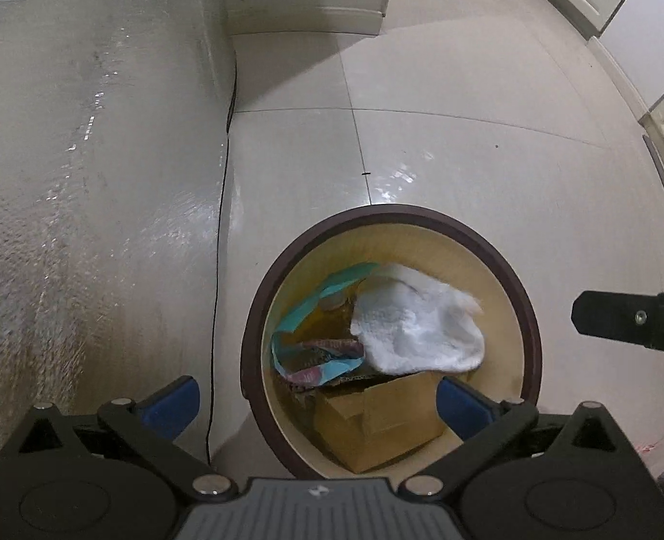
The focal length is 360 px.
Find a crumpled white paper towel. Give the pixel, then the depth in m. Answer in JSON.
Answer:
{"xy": [415, 330], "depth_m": 0.344}

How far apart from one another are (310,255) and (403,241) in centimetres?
9.5

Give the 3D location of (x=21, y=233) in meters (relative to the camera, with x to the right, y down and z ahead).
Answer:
(-0.138, -0.020, 0.117)

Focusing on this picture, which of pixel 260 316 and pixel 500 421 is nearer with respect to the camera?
pixel 500 421

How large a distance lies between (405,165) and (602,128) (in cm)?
77.3

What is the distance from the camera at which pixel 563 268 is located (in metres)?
0.62

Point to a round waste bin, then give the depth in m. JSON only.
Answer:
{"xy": [266, 301], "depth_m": 0.270}

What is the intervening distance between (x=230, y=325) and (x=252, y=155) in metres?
0.31

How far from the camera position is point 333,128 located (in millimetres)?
665

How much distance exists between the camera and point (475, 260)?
31.4cm

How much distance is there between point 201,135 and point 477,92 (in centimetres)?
67.9

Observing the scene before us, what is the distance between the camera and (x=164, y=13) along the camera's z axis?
0.26 meters

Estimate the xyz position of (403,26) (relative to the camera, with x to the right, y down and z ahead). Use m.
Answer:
(0.207, -0.696, 0.841)

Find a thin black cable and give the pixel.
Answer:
(218, 239)

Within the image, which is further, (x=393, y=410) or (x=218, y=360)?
(x=218, y=360)

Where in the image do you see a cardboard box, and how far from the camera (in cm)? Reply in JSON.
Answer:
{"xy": [381, 417], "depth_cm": 29.3}

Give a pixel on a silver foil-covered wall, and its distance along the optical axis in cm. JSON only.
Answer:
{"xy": [68, 185], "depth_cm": 15.6}

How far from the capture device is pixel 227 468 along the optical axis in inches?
16.88

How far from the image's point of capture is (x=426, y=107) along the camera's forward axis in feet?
2.36

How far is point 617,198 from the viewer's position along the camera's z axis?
2.364 feet

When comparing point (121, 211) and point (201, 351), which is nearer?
point (121, 211)

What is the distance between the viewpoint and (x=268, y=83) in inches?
27.33
